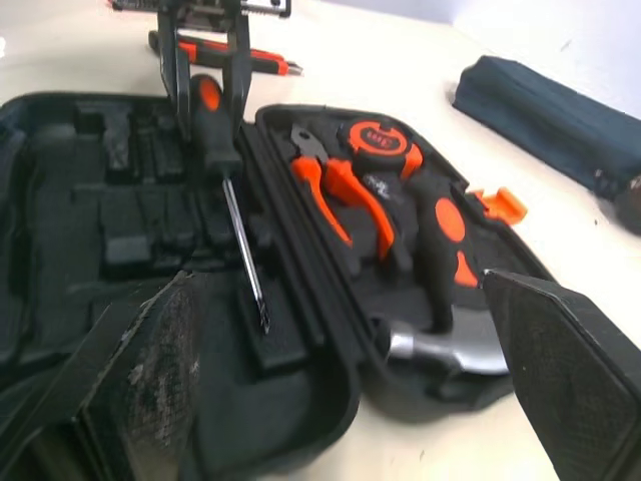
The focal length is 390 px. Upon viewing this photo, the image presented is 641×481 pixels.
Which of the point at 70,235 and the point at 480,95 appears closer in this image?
the point at 70,235

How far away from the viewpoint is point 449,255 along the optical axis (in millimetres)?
217

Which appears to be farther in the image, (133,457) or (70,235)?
(70,235)

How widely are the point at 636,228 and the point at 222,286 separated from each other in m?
0.383

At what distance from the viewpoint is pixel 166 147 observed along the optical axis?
0.806 feet

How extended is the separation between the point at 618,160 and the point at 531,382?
0.418 metres

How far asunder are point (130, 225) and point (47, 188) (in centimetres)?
5.6

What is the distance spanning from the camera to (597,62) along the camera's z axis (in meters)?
0.575

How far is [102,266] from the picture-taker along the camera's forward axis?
175 mm

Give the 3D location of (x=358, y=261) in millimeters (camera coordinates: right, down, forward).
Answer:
(21, 10, 213)

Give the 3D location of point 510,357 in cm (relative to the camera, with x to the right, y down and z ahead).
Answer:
(4.3, 2.6, 8.6)

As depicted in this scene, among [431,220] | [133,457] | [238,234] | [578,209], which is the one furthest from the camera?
[578,209]

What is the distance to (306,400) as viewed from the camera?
0.159 meters

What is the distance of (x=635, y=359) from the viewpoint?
5.8cm

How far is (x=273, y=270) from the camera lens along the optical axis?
0.655 feet

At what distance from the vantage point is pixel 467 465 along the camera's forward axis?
0.524ft

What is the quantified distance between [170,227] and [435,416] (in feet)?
0.491

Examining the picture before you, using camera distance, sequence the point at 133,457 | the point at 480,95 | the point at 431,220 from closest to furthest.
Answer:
the point at 133,457 → the point at 431,220 → the point at 480,95

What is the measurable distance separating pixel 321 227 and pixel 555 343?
0.150 meters

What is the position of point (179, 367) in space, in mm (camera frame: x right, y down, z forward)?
(-27, 24, 75)

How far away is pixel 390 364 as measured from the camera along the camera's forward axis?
0.560 feet

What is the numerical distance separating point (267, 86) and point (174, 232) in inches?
9.56

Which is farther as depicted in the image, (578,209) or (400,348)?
(578,209)
